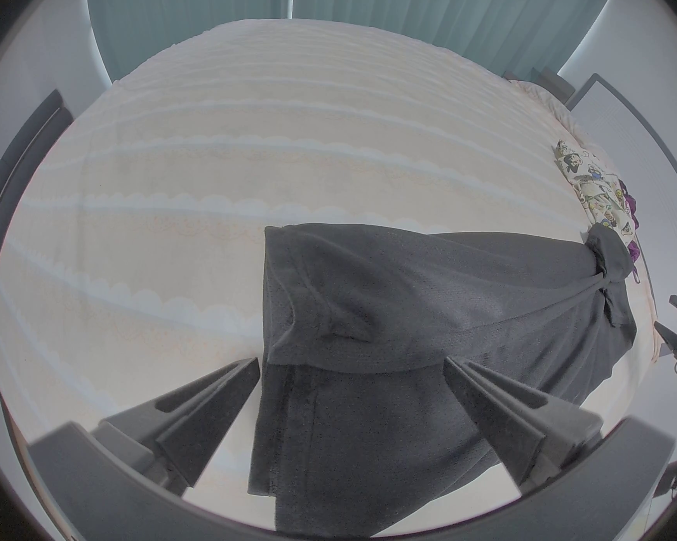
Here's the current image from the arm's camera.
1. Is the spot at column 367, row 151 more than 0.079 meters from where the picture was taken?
yes
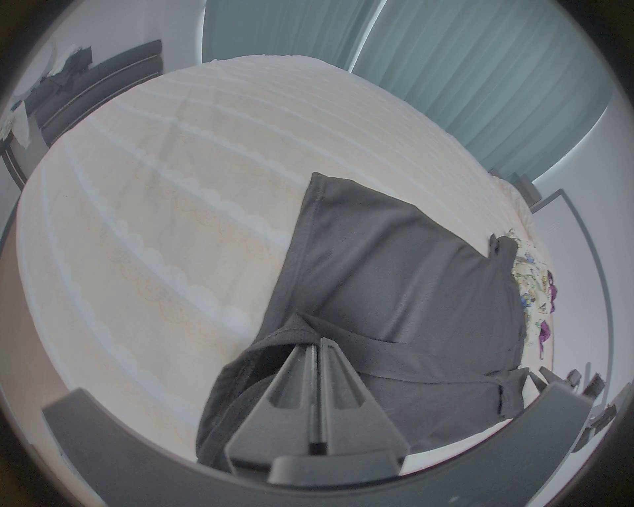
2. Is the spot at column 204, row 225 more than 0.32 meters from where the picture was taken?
no
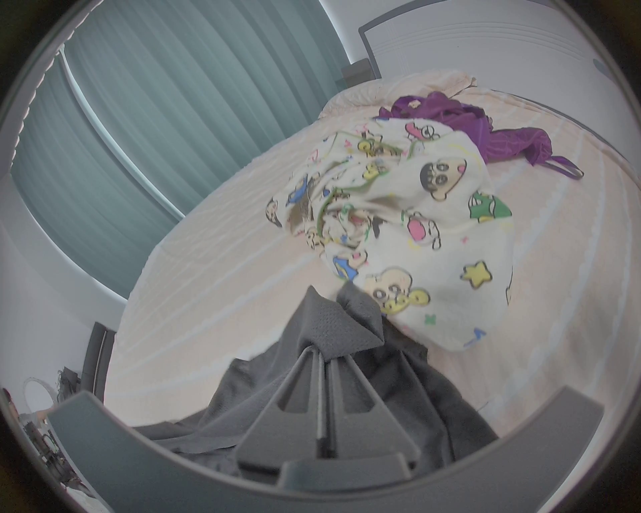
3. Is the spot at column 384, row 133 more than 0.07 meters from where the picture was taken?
yes
